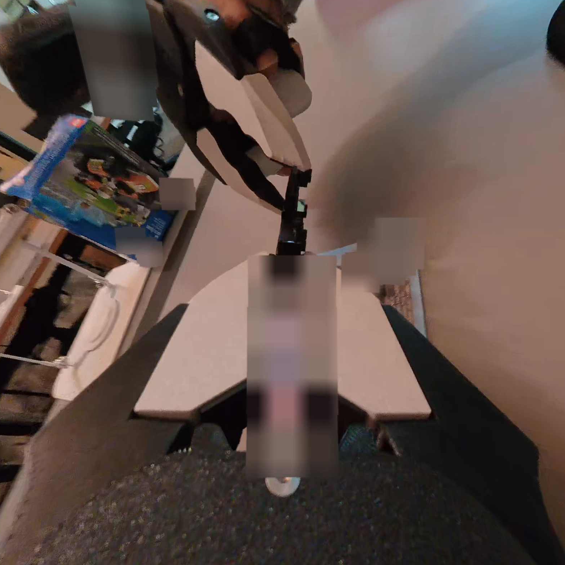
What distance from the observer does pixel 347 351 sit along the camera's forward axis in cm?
7.8

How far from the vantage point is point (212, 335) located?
0.271 ft

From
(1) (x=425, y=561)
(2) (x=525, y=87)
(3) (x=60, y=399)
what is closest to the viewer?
(1) (x=425, y=561)

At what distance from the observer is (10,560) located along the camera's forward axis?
0.145 feet

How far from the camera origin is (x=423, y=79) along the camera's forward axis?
0.879 ft

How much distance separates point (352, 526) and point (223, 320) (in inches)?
2.30

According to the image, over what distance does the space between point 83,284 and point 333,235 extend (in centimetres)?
343.7

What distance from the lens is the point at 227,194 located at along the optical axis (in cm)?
41.3

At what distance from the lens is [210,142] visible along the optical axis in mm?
205

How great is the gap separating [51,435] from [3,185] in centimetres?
44.3

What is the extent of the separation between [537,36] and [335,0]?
40.3cm

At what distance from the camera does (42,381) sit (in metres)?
2.515

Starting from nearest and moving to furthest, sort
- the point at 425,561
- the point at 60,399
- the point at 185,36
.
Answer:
the point at 425,561 → the point at 185,36 → the point at 60,399

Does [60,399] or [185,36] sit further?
[60,399]

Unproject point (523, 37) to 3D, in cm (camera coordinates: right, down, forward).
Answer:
(18.9, -19.2, 21.9)

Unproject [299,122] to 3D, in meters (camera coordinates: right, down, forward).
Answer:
(0.023, -0.210, 0.374)

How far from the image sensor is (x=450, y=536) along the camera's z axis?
43 millimetres

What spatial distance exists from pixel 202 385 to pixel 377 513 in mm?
43

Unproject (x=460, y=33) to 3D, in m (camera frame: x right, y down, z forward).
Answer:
(0.166, -0.233, 0.263)

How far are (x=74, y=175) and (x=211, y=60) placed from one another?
326 mm

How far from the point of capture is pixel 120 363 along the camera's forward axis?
7.4 cm

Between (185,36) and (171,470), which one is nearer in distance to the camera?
(171,470)
